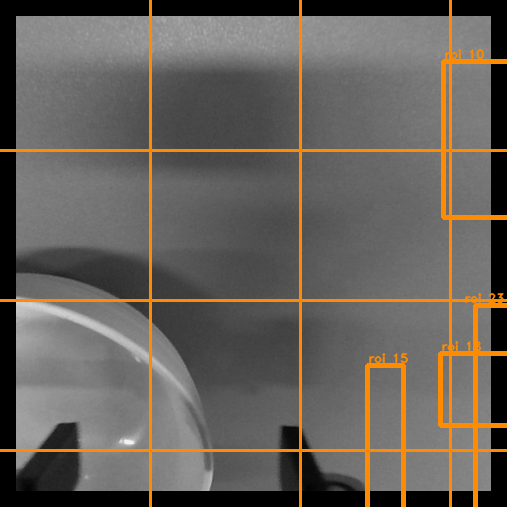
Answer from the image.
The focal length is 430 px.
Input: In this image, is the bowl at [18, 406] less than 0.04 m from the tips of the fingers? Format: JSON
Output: {"estimate": false}
